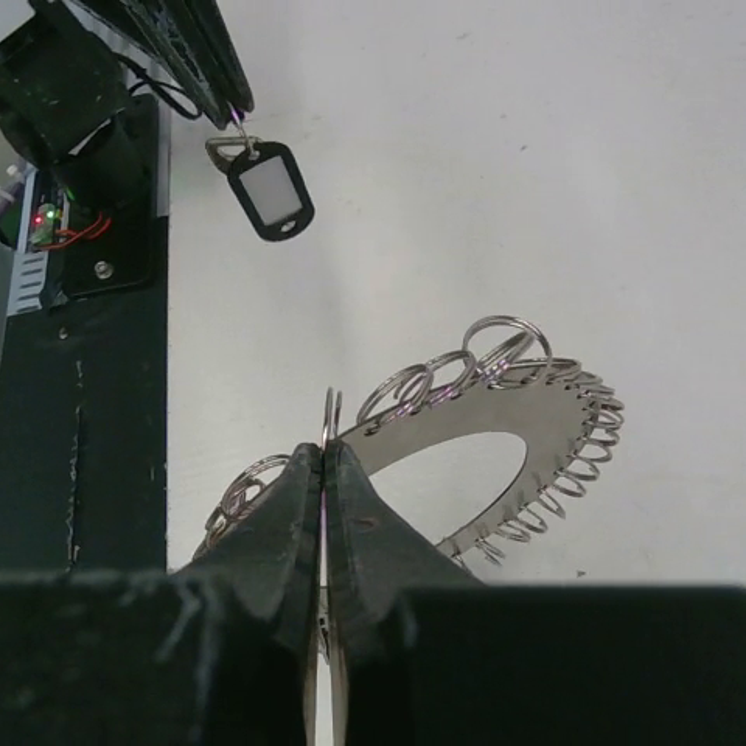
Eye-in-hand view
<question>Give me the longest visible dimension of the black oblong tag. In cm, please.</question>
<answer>3.2 cm</answer>
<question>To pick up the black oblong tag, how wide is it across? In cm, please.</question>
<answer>2.2 cm</answer>
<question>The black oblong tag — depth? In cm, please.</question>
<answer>22.2 cm</answer>
